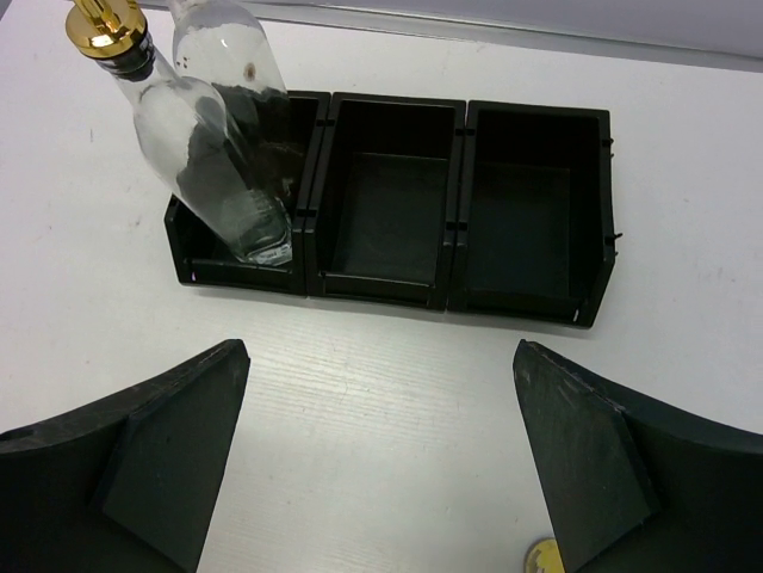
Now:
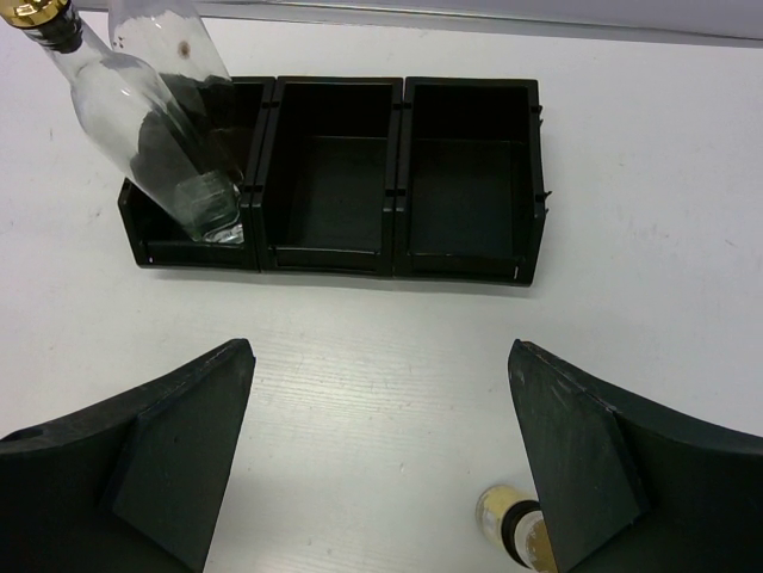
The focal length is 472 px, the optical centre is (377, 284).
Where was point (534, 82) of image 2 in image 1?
[606, 113]
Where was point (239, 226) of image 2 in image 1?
[285, 246]
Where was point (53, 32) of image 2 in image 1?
[125, 62]
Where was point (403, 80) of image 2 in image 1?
[466, 103]
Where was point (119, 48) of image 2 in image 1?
[183, 69]
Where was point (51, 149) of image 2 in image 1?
[92, 152]
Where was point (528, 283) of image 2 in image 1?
[588, 326]
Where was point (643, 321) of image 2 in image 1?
[705, 371]
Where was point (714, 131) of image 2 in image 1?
out of view
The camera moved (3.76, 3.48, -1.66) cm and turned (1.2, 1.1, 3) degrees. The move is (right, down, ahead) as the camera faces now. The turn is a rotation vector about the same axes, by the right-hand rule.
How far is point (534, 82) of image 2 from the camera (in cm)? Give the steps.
Same point in image 1: (606, 113)
Lens distortion: small
With the camera's turn undone = (606, 113) rotated by (-1.2, -1.1, -3) degrees = (584, 114)
Parallax in x = 584 - 534 = 50 px
Pixels from centre = 584 - 377 = 207 px
Depth = (focal length * move right - pixels from centre * move ahead) / parallax = (472 * 3.76 - 207 * (-1.66)) / 50 = (1774.72 - (-343.62)) / 50 = 2118.34 / 50 = 42.4 cm
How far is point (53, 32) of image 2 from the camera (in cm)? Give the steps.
Same point in image 1: (125, 62)
Lens distortion: small
With the camera's turn undone = (125, 62) rotated by (-1.2, -1.1, -3) degrees = (105, 85)
Parallax in y = 85 - 32 = 53 px
Pixels from centre = 85 - 284 = -199 px
Depth = (focal length * move down - pixels from centre * move ahead) / parallax = (472 * 3.48 - (-199) * (-1.66)) / 53 = (1642.56 - 330.34) / 53 = 1312.22 / 53 = 24.8 cm
